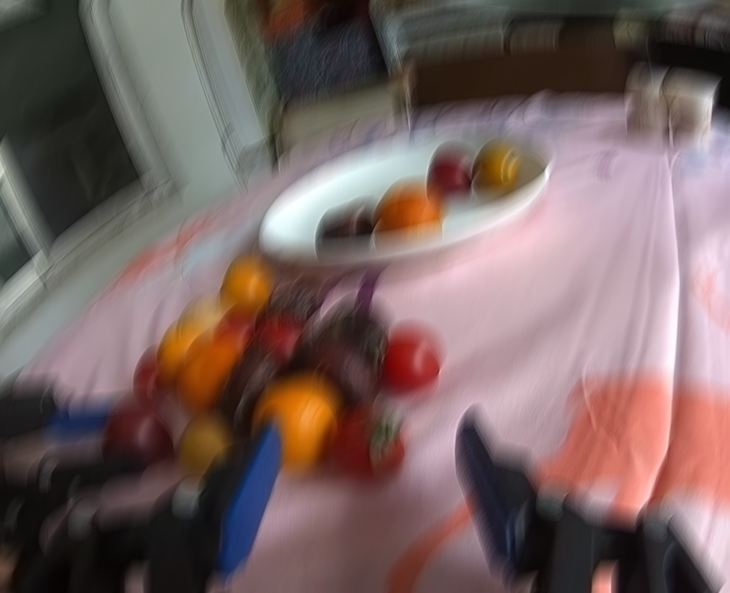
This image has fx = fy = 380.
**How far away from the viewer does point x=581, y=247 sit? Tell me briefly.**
From the lens, point x=581, y=247 is about 22.3 cm away.

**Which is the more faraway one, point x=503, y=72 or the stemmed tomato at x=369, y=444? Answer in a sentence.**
Between point x=503, y=72 and the stemmed tomato at x=369, y=444, the more distant from the lens is point x=503, y=72.

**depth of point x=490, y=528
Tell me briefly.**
The range from the camera to point x=490, y=528 is 7.4 cm.

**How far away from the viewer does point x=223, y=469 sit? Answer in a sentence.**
From where the picture was taken, point x=223, y=469 is about 8.6 cm away.

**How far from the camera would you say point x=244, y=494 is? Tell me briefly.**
The z-distance from the camera to point x=244, y=494 is 7.9 cm.

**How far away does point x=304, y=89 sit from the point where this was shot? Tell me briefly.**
Point x=304, y=89 appears at a camera distance of 157.3 cm.

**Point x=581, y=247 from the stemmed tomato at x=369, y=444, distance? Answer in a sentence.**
The real-world distance between point x=581, y=247 and the stemmed tomato at x=369, y=444 is approximately 19.3 cm.

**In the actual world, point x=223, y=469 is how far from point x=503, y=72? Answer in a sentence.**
The real-world distance between point x=223, y=469 and point x=503, y=72 is approximately 136.6 cm.

